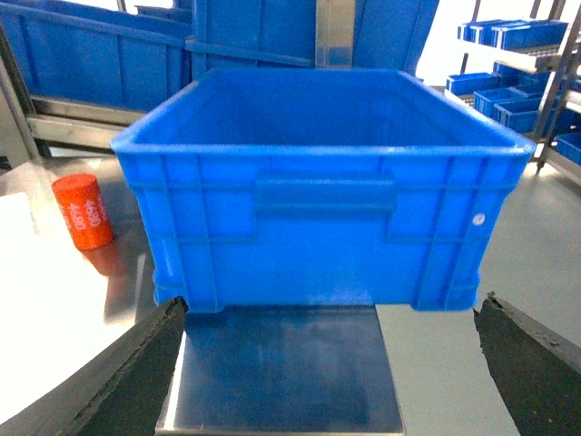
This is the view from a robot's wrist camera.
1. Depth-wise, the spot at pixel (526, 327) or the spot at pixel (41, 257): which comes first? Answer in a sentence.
Of the two, the spot at pixel (526, 327) and the spot at pixel (41, 257), the one nearest the camera is the spot at pixel (526, 327).
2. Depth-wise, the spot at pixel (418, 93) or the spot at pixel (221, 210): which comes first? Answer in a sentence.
Of the two, the spot at pixel (418, 93) and the spot at pixel (221, 210), the one nearest the camera is the spot at pixel (221, 210).
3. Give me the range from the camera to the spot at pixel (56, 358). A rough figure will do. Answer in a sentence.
From where the picture was taken, the spot at pixel (56, 358) is about 313 millimeters away.
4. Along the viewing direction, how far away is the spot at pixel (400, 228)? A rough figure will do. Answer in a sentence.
The spot at pixel (400, 228) appears at a camera distance of 310 millimeters.
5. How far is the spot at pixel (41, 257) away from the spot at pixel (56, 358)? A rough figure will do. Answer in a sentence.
Measured point to point, the spot at pixel (41, 257) and the spot at pixel (56, 358) are 185 millimeters apart.
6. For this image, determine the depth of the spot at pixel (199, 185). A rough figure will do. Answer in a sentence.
From the viewpoint of this photo, the spot at pixel (199, 185) is 282 millimeters away.
